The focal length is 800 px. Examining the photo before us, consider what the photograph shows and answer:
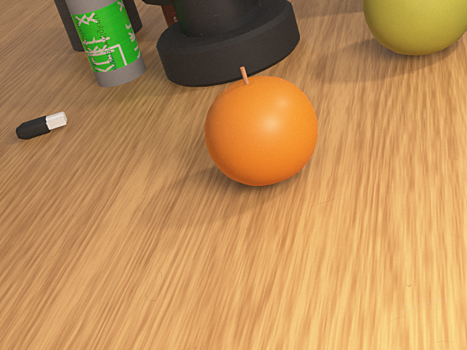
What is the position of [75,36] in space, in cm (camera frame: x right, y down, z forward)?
(-16.7, -14.6, 84.5)

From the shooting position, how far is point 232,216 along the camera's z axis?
45.6cm

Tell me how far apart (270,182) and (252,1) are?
0.243m

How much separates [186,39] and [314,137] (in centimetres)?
23.7

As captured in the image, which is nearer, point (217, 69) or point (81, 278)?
point (81, 278)

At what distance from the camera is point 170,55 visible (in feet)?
2.138

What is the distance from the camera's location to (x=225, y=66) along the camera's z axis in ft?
2.083

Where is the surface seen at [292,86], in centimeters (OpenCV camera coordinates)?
(3.4, -5.1, 45.9)

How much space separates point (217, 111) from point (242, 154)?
3.0cm

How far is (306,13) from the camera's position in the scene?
747mm

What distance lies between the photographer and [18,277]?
0.465 meters

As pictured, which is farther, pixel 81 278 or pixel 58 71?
pixel 58 71

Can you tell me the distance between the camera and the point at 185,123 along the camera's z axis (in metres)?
0.597

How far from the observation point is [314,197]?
44.8 centimetres

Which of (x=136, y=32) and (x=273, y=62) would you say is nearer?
(x=273, y=62)

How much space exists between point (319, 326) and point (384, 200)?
10.1 centimetres

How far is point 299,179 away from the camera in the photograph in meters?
0.472
